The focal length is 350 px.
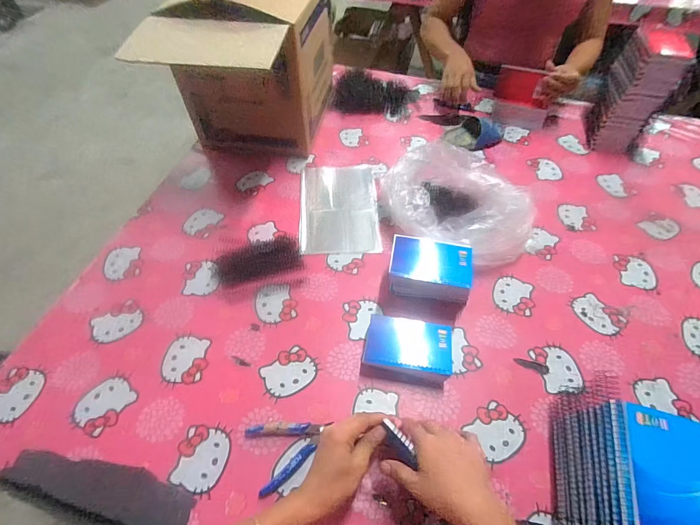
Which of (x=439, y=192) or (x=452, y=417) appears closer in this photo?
(x=452, y=417)

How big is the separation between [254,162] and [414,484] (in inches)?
30.09

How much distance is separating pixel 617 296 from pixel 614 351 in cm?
12.1

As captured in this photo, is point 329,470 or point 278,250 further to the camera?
point 278,250

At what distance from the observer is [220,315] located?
2.085 ft

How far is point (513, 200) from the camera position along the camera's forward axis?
67.4 cm

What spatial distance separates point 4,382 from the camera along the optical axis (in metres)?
0.564

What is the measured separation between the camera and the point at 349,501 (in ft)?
1.551

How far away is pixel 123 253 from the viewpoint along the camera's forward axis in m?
0.722

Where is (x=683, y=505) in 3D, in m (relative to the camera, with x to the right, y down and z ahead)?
(0.329, 0.239, 0.350)

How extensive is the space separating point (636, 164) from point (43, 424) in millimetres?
1345

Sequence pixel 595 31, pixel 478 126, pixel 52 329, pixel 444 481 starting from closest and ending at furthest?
pixel 444 481 < pixel 52 329 < pixel 478 126 < pixel 595 31

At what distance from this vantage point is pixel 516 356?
59.3cm

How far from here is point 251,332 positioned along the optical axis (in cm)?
61.6

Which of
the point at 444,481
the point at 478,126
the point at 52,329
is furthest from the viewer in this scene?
the point at 478,126

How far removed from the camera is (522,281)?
68.2 cm

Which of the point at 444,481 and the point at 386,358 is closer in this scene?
the point at 444,481

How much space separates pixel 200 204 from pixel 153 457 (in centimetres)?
52.5

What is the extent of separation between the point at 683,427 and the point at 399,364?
34.3 cm

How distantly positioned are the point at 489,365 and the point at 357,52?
2589 mm

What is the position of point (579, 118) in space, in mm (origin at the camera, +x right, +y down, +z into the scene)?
(661, -415, 1022)

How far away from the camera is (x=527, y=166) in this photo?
2.976 ft

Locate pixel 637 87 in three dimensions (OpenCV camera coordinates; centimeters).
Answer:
(66.5, -40.6, 82.3)
